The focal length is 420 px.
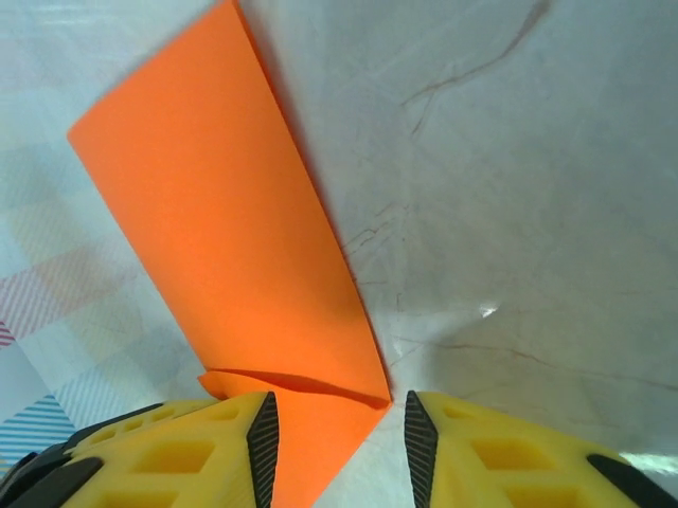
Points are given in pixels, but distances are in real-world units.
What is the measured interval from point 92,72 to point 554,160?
13.5cm

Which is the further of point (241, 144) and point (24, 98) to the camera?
point (24, 98)

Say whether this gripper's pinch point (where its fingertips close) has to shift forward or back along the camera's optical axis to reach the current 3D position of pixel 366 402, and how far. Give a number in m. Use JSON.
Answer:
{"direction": "forward", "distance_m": 0.022}

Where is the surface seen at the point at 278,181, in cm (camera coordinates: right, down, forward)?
(-1.3, -1.7, 9.8)

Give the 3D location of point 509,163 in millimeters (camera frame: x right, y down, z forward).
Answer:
(27, -14, 65)

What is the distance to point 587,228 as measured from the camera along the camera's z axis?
62 millimetres

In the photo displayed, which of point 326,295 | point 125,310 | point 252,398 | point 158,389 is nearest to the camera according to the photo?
point 252,398

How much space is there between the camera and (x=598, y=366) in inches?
2.77

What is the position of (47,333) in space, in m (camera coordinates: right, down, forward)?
(-0.257, 0.070, 0.370)

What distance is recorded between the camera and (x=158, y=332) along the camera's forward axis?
7.66 inches

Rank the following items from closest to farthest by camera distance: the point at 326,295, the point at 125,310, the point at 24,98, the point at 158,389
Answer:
the point at 326,295 → the point at 24,98 → the point at 125,310 → the point at 158,389

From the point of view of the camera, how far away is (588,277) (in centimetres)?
6.5

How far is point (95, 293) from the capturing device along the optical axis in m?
0.228

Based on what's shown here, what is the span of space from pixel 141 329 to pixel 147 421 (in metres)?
0.049

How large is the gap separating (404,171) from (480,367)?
0.143 feet

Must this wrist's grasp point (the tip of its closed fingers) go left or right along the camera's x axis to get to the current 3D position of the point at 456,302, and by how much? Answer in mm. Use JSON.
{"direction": "right", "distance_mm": 23}

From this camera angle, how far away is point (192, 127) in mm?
109

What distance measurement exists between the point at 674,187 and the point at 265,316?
0.334ft

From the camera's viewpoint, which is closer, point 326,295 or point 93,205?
point 326,295

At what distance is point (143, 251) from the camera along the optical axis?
15.9 cm

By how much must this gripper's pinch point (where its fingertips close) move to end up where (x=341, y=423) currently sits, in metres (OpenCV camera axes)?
(0.001, 0.017, 0.034)

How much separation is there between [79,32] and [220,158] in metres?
0.065

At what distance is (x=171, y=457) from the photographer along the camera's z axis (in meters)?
0.070

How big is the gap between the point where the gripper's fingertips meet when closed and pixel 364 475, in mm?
57

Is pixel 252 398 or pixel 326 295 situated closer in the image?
pixel 252 398

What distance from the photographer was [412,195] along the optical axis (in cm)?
7.8

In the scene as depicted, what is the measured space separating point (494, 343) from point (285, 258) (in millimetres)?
54
